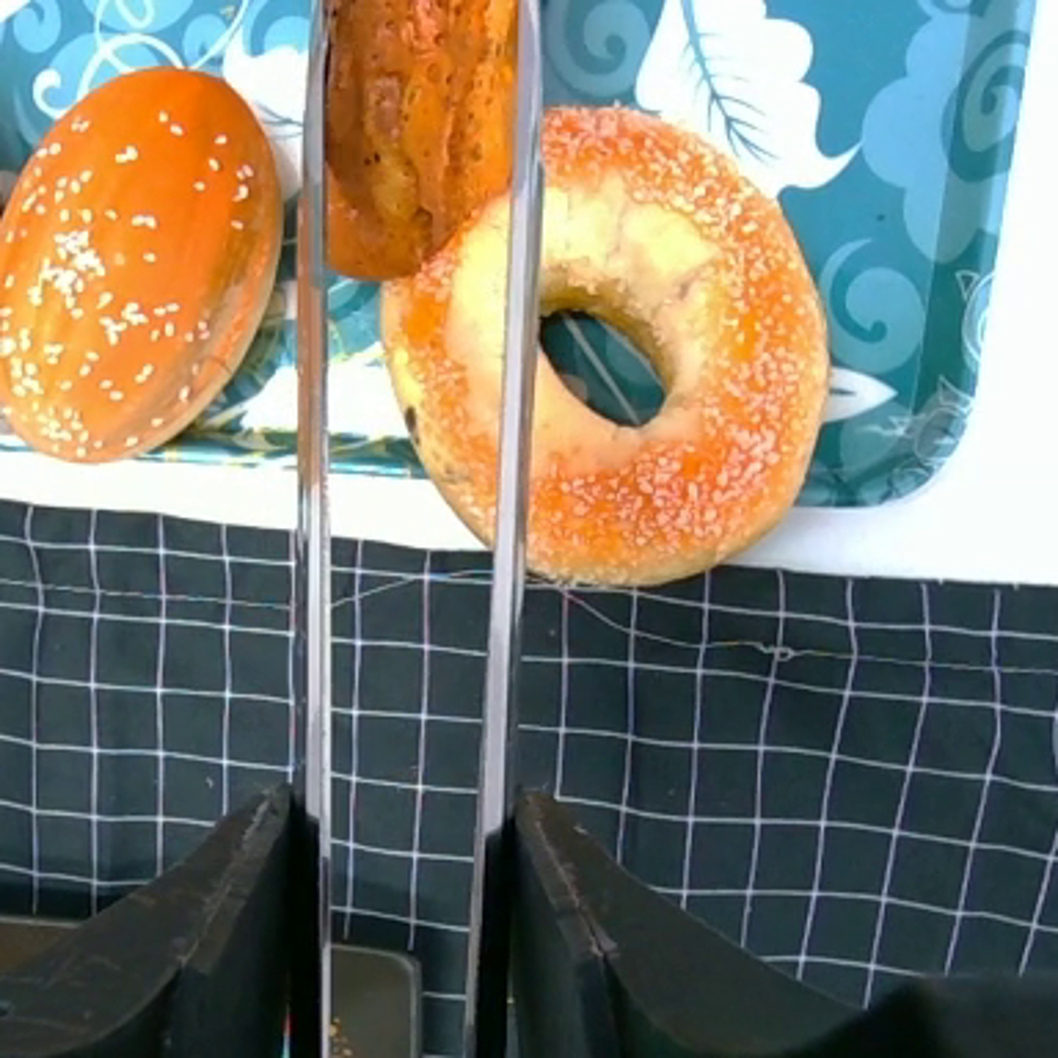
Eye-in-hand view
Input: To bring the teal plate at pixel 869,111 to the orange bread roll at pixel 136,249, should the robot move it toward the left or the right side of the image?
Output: left
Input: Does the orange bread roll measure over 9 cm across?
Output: no
